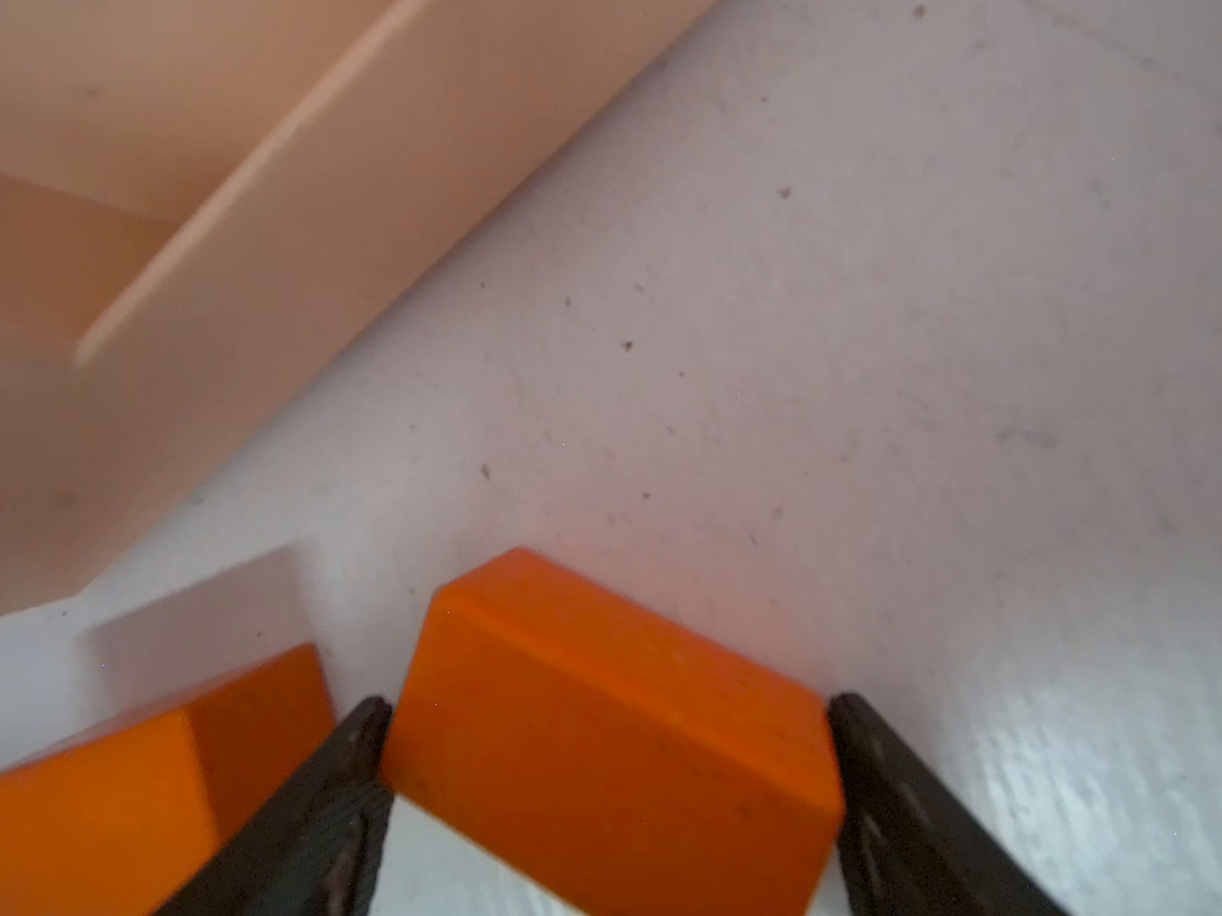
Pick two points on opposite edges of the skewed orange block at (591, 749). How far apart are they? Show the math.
Real size ≈ 6.0 cm
Edges: (413, 661), (825, 864)
Size in pixels = √((825 - 413)² + (864 - 661)²) = 459 px
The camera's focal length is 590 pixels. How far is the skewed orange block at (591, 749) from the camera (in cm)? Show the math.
Depth = focal length · real size / size in pixels = 590 · 6.0 / 459 = 7.7 cm
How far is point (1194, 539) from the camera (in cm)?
8.9
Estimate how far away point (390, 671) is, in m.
0.122
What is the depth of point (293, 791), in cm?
7.3
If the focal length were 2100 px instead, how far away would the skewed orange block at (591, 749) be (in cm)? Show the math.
Depth = focal length · real size / size in pixels = 2100 · 6.0 / 459 = 27.5 cm
